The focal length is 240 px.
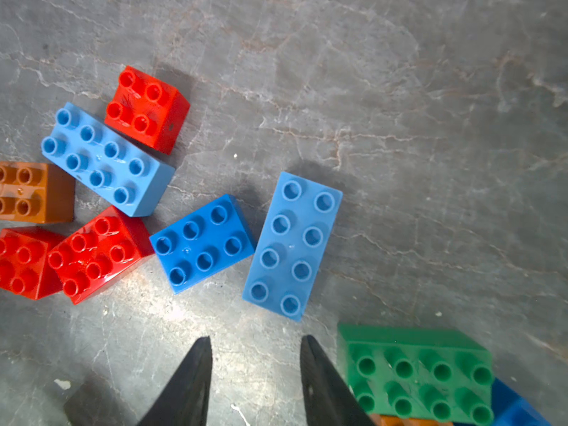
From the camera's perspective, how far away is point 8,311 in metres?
0.136

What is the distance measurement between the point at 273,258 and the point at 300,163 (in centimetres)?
5.3

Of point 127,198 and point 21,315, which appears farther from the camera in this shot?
point 21,315

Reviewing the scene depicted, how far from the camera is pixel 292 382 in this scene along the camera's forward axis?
0.139 m

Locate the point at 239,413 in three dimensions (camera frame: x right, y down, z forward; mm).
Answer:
(-27, 110, 138)

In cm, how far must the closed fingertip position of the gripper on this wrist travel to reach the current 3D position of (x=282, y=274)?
3.4

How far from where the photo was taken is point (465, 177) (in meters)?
0.139

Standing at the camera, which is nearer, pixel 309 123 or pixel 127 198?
pixel 127 198

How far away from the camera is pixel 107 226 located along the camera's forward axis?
0.119 m

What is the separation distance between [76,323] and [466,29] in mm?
276

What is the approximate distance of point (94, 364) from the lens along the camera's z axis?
13.7 centimetres

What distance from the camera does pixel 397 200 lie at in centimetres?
13.9

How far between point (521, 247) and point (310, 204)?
113mm

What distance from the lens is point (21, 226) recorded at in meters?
0.136

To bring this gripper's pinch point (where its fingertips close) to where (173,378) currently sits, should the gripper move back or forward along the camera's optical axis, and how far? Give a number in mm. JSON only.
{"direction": "back", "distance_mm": 26}

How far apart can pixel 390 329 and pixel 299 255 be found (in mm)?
64

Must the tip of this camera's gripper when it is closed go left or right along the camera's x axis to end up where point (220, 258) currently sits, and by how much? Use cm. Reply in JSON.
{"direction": "left", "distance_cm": 2.2}

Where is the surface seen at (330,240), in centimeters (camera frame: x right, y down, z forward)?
(2.5, 1.4, 13.8)

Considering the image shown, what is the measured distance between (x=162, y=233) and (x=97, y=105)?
9.2 centimetres

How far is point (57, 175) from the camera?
0.123 meters

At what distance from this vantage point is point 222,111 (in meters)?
0.137

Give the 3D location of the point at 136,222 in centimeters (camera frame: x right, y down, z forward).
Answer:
(-8.7, 0.5, 13.0)

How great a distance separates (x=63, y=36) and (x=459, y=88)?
237 millimetres

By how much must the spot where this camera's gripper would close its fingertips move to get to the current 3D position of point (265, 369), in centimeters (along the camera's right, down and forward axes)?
(-0.1, 3.4, 4.4)
